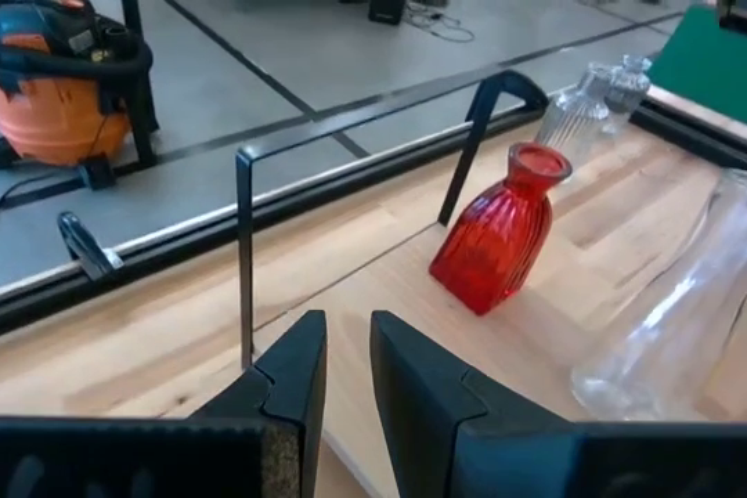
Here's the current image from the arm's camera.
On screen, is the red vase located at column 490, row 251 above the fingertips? Yes.
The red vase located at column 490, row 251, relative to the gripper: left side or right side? Right.
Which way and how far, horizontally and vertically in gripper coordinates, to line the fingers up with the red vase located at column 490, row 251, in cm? Right 10.7cm / down 4.4cm.
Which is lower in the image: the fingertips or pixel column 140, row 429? Pixel column 140, row 429.
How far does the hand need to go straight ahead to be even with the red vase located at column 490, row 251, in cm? Roughly 18.2cm.
